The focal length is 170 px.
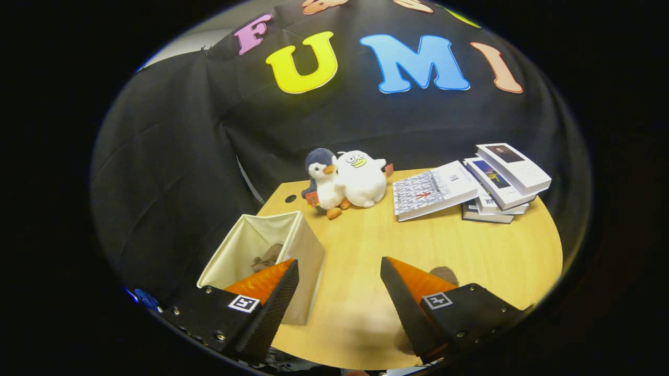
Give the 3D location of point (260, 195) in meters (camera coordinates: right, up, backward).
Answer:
(-0.555, -0.003, -1.116)

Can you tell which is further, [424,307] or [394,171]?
[394,171]

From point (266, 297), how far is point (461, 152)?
0.746m

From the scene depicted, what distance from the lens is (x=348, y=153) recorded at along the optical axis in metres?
0.558

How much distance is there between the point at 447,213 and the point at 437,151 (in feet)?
1.024

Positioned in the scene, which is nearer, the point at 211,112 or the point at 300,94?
the point at 300,94

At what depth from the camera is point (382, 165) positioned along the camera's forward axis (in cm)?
56.5

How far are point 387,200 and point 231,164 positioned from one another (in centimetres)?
96.0

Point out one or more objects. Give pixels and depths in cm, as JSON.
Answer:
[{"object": "open box", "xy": [245, 245], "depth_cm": 39.8}]

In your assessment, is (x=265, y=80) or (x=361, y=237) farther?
(x=265, y=80)

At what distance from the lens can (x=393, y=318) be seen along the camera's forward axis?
0.243m

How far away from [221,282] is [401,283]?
1.321ft

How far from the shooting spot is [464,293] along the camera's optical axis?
6.1 cm

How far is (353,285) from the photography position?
34.5 cm

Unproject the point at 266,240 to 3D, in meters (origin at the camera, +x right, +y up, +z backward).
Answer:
(-0.212, -0.153, -0.451)

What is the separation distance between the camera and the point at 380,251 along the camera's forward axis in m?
0.405

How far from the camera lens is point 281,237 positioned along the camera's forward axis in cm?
41.4

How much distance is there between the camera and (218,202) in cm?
85.4
